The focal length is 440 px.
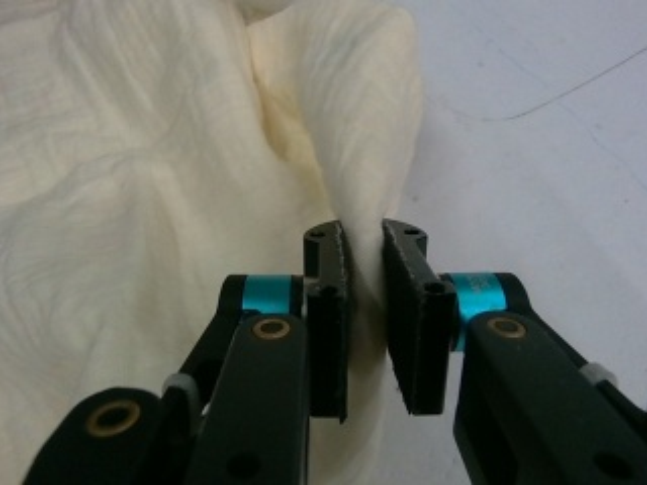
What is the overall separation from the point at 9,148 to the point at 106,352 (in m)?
0.10

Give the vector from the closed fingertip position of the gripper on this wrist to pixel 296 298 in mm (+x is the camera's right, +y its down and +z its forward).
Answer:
(-12, 4, -30)

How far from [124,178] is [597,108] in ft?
0.59

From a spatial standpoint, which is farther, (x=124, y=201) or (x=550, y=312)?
(x=124, y=201)

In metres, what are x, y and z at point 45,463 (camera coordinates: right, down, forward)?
(-0.031, 0.024, 0.048)

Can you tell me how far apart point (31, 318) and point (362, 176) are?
124 mm

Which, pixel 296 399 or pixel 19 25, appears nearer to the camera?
pixel 296 399

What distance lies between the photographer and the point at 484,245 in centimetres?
14.7

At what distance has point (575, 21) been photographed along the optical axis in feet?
0.59

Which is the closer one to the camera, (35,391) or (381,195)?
(381,195)

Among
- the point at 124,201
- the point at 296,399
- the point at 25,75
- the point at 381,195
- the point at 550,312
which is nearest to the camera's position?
the point at 296,399

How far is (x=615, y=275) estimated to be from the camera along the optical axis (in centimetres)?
14.0

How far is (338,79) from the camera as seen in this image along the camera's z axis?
121 mm

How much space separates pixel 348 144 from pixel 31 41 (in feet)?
0.59

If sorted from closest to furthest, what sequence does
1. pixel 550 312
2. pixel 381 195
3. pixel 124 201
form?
1. pixel 381 195
2. pixel 550 312
3. pixel 124 201

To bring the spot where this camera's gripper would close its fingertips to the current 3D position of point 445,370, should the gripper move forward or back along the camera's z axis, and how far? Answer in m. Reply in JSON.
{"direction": "back", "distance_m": 0.033}

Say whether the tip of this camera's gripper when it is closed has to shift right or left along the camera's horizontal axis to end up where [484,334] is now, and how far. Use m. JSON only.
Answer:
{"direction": "right", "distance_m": 0.018}

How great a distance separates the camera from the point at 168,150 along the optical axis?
0.17 meters

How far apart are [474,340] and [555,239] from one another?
96 millimetres

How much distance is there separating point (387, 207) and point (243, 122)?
75mm

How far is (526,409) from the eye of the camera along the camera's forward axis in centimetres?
5.3

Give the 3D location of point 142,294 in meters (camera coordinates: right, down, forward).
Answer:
(-0.062, 0.018, 0.148)

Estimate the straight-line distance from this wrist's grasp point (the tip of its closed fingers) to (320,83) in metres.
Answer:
0.05

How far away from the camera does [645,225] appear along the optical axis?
14.6 centimetres

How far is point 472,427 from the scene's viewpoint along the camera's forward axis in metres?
0.07

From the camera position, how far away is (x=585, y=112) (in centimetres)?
16.4

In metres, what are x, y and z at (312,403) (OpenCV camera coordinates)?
(-0.002, 0.029, 0.078)
